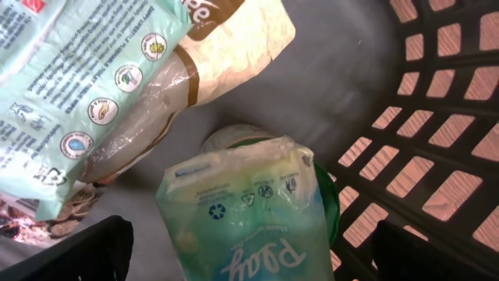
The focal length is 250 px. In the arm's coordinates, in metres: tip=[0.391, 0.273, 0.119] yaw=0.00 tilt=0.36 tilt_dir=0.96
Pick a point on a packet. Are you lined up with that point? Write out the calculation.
Packet: pixel (89, 48)
Going straight down, the gripper lands at: (247, 230)
Offset right in the picture ≈ -0.063 m
Offset up in the picture ≈ 0.070 m
Picture right, in the arm's axes = (cos(yaw), sin(yaw)) = (cos(0.00), sin(0.00)) = (1.000, 0.000)
Picture up, in the arm's axes = (-sin(yaw), cos(yaw)) = (0.000, 1.000)
Move = offset right * picture right + offset up * picture up = -0.063 * (1.000, 0.000) + 0.070 * (0.000, 1.000) = (-0.063, 0.070) m
Target = tip + move = (0.391, 0.273) + (-0.063, 0.070) = (0.328, 0.343) m
Length of the move = sqrt((-0.063)^2 + 0.070^2) = 0.094 m
Lined up (within 0.02 m)? 0.094 >= 0.02, so no
